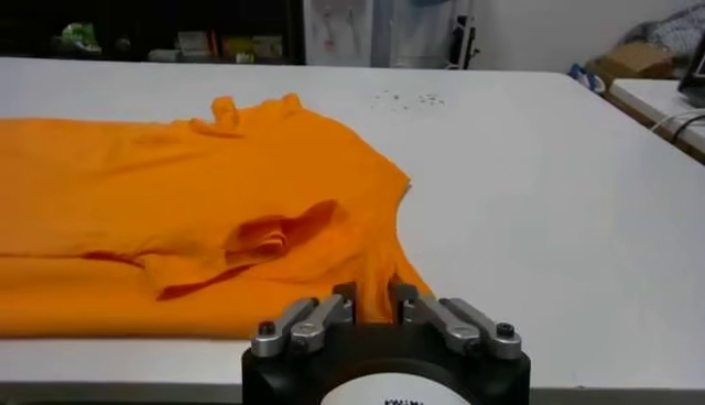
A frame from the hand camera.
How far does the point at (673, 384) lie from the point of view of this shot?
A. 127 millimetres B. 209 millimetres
B. 209 millimetres
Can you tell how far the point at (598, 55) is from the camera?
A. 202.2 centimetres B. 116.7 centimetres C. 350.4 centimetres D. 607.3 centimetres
A. 202.2 centimetres
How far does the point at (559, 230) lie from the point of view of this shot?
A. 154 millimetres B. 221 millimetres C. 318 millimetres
C. 318 millimetres
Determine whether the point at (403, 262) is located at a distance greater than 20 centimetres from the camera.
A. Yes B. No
A. Yes
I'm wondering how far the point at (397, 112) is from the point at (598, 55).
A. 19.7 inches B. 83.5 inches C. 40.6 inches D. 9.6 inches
B. 83.5 inches
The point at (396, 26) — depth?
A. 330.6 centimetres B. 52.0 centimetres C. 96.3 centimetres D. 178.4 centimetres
D. 178.4 centimetres
